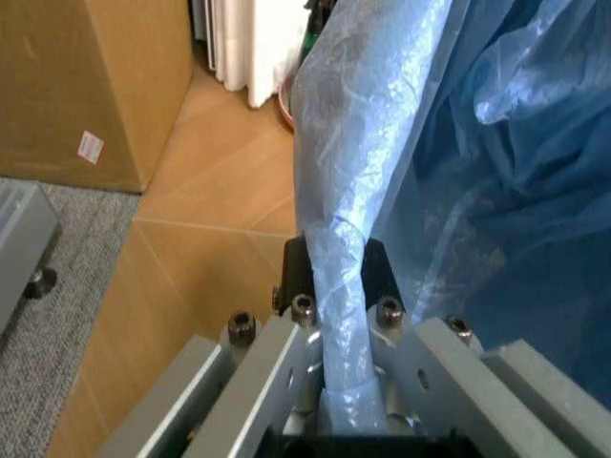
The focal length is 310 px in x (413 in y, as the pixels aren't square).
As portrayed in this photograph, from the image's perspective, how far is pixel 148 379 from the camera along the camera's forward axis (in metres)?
0.441

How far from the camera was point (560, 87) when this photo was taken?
0.487ft

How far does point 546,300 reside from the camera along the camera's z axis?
203 mm

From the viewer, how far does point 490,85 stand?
155 millimetres

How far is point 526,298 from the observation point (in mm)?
212

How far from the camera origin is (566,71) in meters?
0.148

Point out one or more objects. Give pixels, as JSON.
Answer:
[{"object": "trash bin", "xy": [476, 190]}]
